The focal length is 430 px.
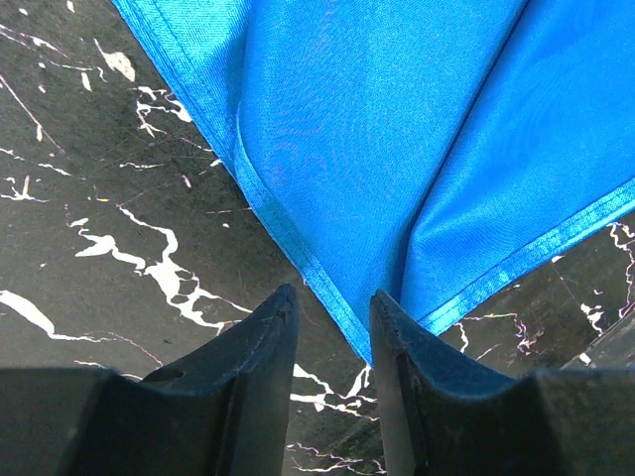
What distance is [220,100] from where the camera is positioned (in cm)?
13.8

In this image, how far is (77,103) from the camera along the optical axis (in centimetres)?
13.0

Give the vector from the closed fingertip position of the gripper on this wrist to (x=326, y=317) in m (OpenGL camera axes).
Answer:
(0.000, -0.018, -0.051)

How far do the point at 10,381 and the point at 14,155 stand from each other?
0.125m

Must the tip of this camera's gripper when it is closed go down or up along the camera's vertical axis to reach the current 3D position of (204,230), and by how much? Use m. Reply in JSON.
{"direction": "up", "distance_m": 0.022}

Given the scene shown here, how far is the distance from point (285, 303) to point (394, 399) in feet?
0.162

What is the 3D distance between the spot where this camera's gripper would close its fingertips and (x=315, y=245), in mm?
30

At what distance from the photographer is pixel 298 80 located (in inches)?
5.54

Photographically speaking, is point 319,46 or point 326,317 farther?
point 326,317

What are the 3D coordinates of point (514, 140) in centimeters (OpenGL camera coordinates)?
(7.9, 3.9, -16.9)

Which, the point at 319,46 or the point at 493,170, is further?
the point at 493,170

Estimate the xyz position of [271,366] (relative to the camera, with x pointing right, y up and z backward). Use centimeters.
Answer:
(-1.0, -2.8, -9.3)

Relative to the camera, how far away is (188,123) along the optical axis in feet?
0.463

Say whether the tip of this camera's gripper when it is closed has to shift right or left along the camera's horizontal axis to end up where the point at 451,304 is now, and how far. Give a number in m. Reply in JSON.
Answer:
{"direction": "right", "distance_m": 0.055}

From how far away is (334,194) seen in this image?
16.5 cm

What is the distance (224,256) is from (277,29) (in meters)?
0.084

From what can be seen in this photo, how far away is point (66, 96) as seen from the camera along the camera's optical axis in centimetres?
12.9

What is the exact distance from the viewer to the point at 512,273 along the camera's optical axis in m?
0.189

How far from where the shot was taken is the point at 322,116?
0.148 meters

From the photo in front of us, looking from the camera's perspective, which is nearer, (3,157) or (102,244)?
(3,157)

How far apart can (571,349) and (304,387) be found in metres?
0.185

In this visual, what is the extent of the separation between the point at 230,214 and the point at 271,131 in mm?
35

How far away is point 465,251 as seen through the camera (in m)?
0.182

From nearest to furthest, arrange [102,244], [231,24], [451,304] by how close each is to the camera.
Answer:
[231,24] < [102,244] < [451,304]

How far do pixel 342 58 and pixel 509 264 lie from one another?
115mm

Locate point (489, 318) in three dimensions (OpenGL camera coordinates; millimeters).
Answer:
(96, -45, -233)

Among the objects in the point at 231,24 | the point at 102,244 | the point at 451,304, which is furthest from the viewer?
the point at 451,304
